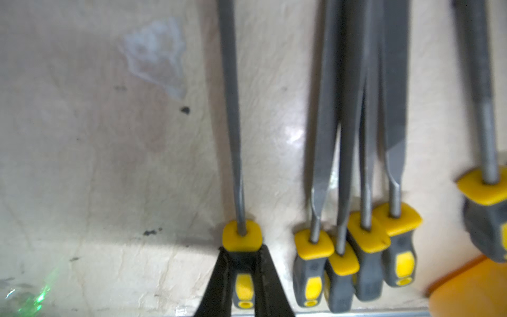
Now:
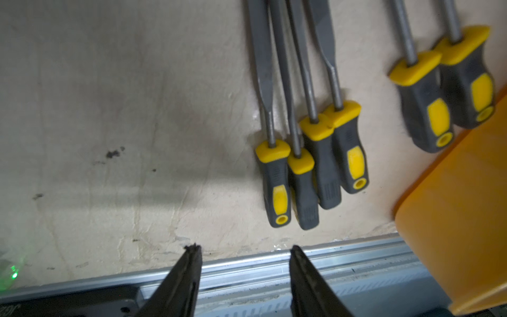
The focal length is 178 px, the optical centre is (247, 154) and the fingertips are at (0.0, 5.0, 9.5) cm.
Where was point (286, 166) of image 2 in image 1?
[326, 261]
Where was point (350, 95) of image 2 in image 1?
[407, 196]
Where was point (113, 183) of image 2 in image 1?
[146, 254]
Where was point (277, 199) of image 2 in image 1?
[310, 288]
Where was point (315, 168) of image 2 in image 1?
[359, 271]
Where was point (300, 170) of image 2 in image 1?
[342, 272]
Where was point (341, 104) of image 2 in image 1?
[398, 213]
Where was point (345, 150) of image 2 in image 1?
[394, 253]
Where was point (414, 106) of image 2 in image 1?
[483, 220]
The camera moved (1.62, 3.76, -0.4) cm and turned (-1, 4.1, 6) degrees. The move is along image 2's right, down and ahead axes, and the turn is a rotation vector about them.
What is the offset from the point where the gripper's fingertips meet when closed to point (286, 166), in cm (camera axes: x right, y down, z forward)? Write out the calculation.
Match in image 1: (326, 261)
Lens distortion: small
Without the rotation = (326, 261) rotated by (1, -4.1, -6) degrees = (321, 246)
Disparity in y = 246 - 166 = 80 px
Pixels from centre = 246 - 154 = 92 px
Depth = (focal length * move down - pixels from centre * move ahead) / disparity = (178 * 3.76 - 92 * (-0.4)) / 80 = (669.28 - (-36.8)) / 80 = 706.08 / 80 = 8.8 cm
Right of the camera = (x - centre x) * depth / focal length = (286 - 247) * 8.8 / 178 = 1.9 cm
Down from the camera = (y - centre y) * depth / focal length = (166 - 154) * 8.8 / 178 = 0.6 cm
From the fingertips = (right, down, depth) - fingertips = (1.9, 0.6, 8.8) - (0.0, 5.0, 9.5) = (1.9, -4.4, -0.7) cm
Would closing now pinch that exact spot? no
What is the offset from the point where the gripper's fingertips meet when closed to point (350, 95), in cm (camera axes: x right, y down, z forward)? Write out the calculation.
Match in image 1: (407, 196)
Lens distortion: small
Without the rotation = (407, 196) rotated by (1, -4.1, -6) degrees = (388, 175)
Disparity in y = 175 - 95 = 80 px
Pixels from centre = 175 - 154 = 21 px
Depth = (focal length * move down - pixels from centre * move ahead) / disparity = (178 * 3.76 - 21 * (-0.4)) / 80 = (669.28 - (-8.4)) / 80 = 677.68 / 80 = 8.5 cm
Right of the camera = (x - centre x) * depth / focal length = (350 - 247) * 8.5 / 178 = 4.9 cm
Down from the camera = (y - centre y) * depth / focal length = (95 - 154) * 8.5 / 178 = -2.8 cm
From the fingertips = (right, down, depth) - fingertips = (4.9, -2.8, 8.5) - (0.0, 5.0, 9.5) = (4.9, -7.8, -1.0) cm
Would closing now pinch that exact spot? no
